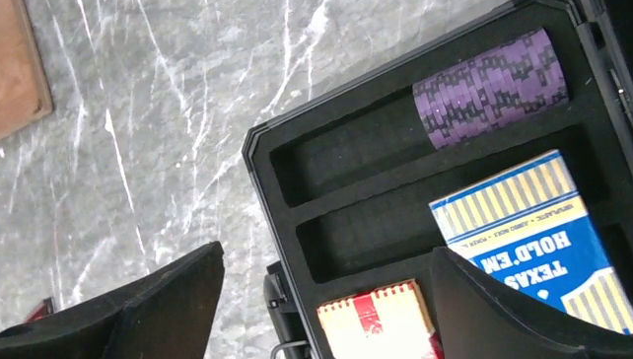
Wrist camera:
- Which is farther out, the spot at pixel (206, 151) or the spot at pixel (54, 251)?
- The spot at pixel (54, 251)
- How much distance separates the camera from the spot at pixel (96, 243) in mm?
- 445 millimeters
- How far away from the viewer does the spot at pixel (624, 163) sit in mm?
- 195 millimeters
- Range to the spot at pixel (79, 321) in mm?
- 81 millimeters
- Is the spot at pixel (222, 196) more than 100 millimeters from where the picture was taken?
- Yes
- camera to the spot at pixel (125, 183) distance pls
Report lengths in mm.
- 418 millimeters
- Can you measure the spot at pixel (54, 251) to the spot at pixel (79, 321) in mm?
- 465 millimeters
